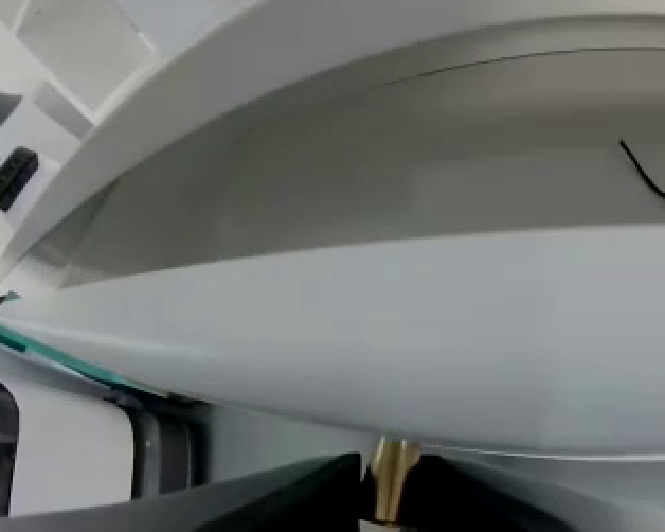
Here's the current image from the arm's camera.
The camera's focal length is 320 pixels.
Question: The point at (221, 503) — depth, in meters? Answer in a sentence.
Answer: It's roughly 0.066 m from the lens.

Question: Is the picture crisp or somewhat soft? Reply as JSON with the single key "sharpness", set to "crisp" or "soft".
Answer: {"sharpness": "soft"}

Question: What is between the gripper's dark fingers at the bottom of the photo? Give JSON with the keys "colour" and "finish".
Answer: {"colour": "gold", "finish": "shiny"}

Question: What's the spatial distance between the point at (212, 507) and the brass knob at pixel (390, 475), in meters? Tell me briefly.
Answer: Best guess: 0.054 m.

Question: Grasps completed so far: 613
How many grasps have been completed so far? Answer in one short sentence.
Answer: So far, 613 grasps have been completed.

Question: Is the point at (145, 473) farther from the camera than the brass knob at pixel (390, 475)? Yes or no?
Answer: Yes

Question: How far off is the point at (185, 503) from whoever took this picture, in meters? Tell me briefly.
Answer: Estimated at 0.064 m.

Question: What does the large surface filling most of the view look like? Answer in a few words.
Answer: Smooth, curved, pale grey-white surface

